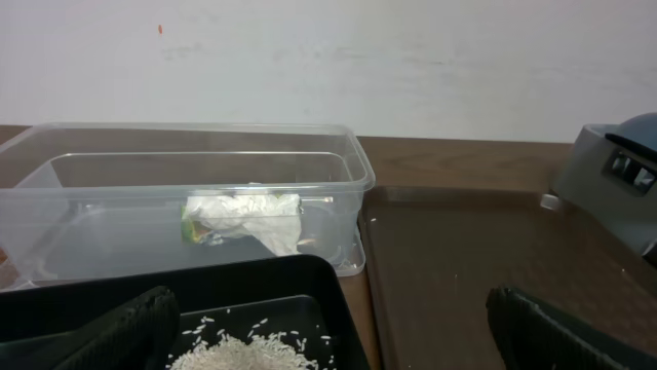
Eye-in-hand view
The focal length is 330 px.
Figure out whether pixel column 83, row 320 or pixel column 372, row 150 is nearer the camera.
pixel column 83, row 320

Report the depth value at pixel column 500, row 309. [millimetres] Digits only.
91

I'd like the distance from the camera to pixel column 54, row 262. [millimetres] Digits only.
283

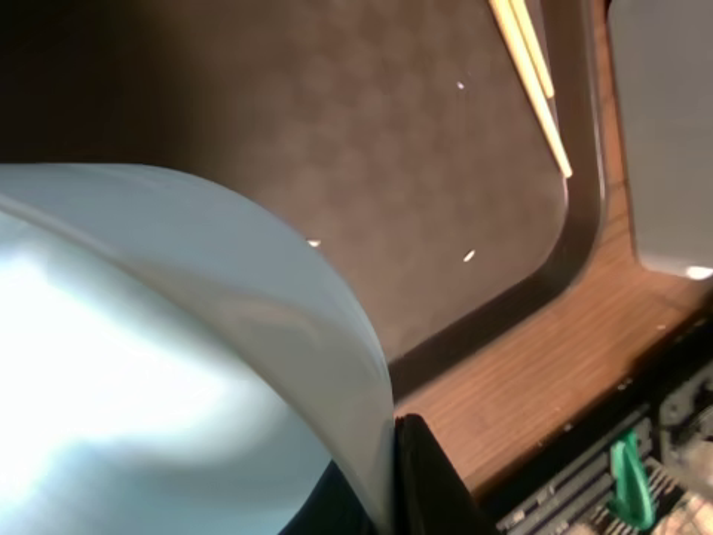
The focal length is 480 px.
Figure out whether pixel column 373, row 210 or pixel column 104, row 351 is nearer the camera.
pixel column 104, row 351

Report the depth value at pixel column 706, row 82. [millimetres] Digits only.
203

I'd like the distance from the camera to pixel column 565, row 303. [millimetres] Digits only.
272

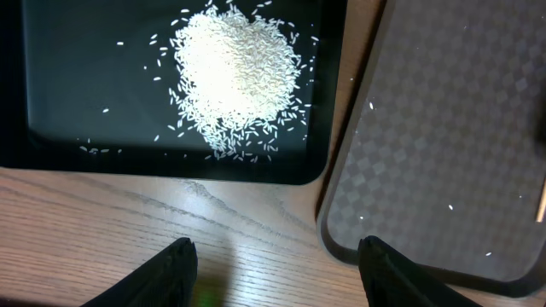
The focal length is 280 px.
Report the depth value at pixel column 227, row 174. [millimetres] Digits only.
248

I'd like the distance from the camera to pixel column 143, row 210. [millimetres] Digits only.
267

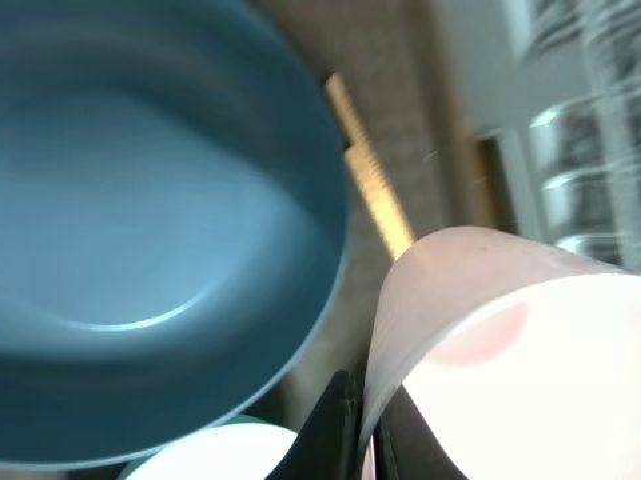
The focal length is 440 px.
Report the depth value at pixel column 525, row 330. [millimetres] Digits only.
118

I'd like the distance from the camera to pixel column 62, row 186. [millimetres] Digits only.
205

